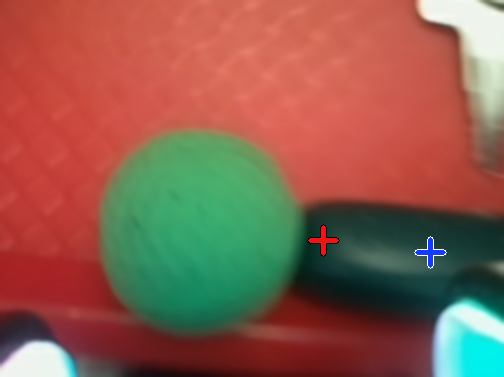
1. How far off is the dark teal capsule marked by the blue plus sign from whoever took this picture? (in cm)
10.5
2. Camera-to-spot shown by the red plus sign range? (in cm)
10.6
